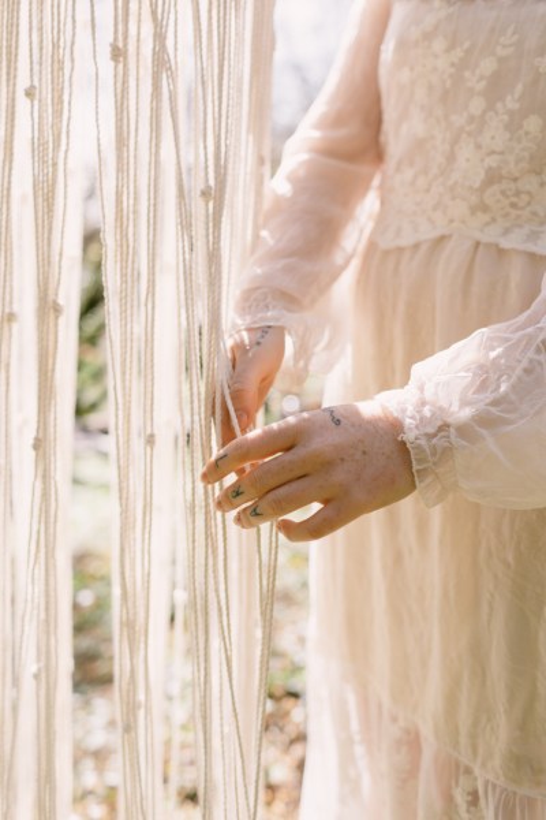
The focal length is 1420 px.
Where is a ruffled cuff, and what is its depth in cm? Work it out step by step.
Location: (423, 443)
Opposite edges: (403, 388), (445, 496)
Size in the image = √((445 - 403)² + (496 - 388)²) = 116 px
True size ≈ 9.0 cm
Depth = focal length × true size / size in the image = 1420 × 9.0 / 116 = 110.2 cm
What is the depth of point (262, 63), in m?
1.312
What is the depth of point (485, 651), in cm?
125.8
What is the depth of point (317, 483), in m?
1.106
